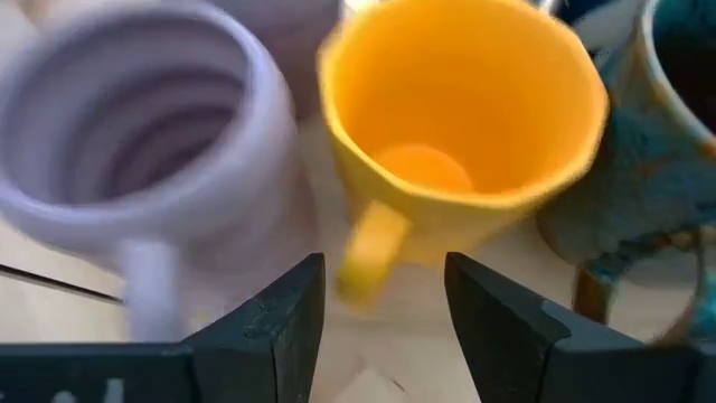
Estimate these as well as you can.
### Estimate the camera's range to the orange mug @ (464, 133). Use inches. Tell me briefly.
Approximately 6.9 inches.

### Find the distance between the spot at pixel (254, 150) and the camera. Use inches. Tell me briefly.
Around 4.1 inches.

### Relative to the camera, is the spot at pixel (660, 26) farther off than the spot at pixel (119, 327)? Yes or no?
No

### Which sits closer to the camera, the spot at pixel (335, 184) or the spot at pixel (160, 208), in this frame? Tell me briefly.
Pretty sure it's the spot at pixel (160, 208).

